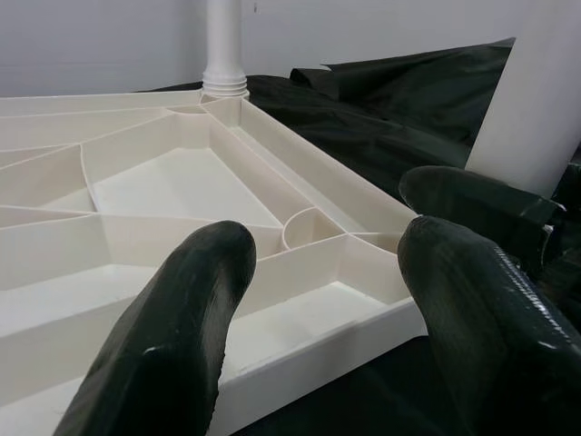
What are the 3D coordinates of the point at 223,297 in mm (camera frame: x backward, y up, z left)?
(-75, -15, 15)

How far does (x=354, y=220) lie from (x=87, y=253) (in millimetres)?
161

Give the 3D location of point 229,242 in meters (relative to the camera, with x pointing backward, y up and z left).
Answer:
(-0.086, -0.005, 0.016)

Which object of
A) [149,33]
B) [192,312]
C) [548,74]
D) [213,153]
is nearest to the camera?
[192,312]

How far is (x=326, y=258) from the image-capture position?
19.2 centimetres

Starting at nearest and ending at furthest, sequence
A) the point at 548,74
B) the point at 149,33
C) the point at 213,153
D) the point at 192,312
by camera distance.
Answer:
the point at 192,312
the point at 548,74
the point at 213,153
the point at 149,33

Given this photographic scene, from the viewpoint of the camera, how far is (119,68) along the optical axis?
47.5cm

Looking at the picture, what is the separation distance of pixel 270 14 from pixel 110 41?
240mm

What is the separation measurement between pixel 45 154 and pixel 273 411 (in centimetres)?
22.6

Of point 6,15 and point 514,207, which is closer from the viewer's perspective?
point 514,207

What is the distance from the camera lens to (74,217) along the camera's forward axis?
187 millimetres

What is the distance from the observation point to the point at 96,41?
448mm

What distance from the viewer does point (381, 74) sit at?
1.802ft

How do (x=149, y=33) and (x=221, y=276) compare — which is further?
(x=149, y=33)

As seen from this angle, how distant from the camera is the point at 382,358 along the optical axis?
170 millimetres

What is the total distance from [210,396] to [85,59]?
50.9 cm

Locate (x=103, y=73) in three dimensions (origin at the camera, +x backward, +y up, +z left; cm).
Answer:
(-46.6, 18.9, 24.6)

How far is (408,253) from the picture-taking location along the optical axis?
9.8 centimetres

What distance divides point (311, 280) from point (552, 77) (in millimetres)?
131

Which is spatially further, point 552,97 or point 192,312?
point 552,97

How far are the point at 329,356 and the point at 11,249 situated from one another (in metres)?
0.159

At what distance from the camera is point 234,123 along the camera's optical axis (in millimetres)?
366

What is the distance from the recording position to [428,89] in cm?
54.5
